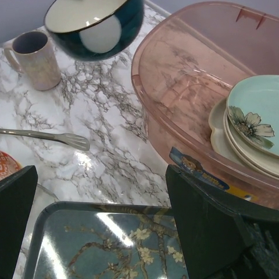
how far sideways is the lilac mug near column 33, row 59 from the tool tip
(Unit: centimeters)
15.8 centimeters left
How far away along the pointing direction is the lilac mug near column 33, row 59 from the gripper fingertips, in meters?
approximately 0.380 meters
